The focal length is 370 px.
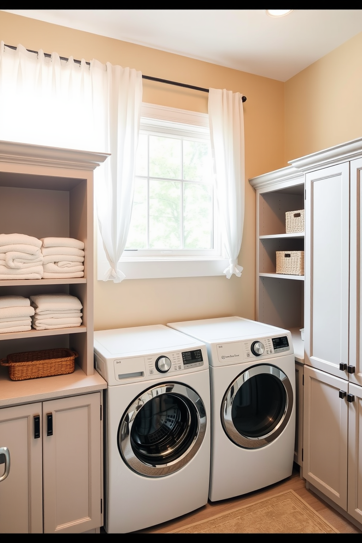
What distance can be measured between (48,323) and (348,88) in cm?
235

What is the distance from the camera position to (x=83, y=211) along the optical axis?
1.91 metres

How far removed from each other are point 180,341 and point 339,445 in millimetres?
1004

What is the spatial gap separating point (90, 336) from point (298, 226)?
1.48 m

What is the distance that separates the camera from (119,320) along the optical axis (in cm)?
241

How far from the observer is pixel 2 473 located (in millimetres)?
1610

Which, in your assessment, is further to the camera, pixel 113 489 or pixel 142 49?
pixel 142 49

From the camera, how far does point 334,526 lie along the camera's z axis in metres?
1.88

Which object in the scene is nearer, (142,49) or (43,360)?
(43,360)

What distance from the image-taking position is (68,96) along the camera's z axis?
213cm

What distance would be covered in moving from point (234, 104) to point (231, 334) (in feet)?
5.45

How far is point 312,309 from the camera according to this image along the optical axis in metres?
2.13

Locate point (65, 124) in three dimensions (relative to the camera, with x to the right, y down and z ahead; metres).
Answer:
(-0.67, -0.86, 2.14)

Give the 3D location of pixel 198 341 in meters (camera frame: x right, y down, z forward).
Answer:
(0.10, 0.39, 2.05)

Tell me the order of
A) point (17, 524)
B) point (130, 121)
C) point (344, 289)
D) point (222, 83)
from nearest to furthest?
point (17, 524), point (344, 289), point (130, 121), point (222, 83)

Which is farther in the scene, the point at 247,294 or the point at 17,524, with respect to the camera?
the point at 247,294

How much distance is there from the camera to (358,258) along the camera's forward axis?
1826 millimetres

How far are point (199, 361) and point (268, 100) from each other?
2162 millimetres

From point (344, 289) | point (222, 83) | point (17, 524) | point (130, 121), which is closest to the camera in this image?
point (17, 524)

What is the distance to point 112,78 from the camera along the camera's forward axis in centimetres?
225

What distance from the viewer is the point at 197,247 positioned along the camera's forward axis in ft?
8.98

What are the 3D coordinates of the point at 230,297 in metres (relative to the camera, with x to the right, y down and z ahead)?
(0.38, 0.20, 2.81)

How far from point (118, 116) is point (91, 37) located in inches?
20.5
